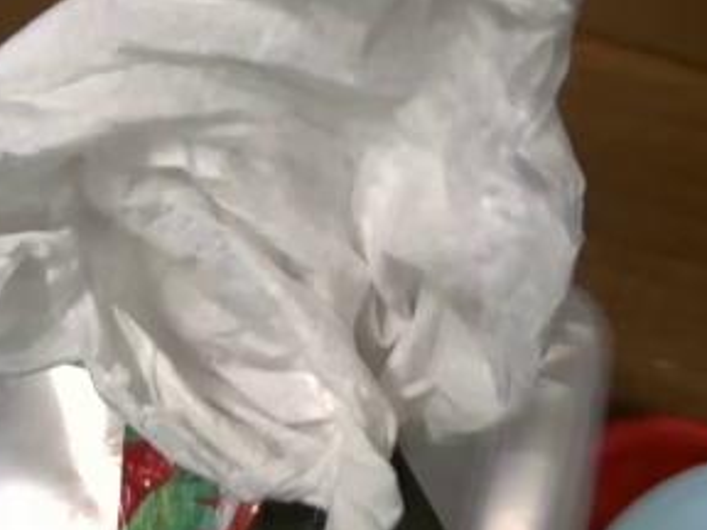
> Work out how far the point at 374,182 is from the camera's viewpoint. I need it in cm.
~10.2 cm
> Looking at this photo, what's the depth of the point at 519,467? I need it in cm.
~25.6 cm
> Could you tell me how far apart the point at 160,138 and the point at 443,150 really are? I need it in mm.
~35 mm
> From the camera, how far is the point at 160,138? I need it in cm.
~9.8 cm
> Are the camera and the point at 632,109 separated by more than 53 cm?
no
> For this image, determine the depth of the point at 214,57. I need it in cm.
~9.7 cm
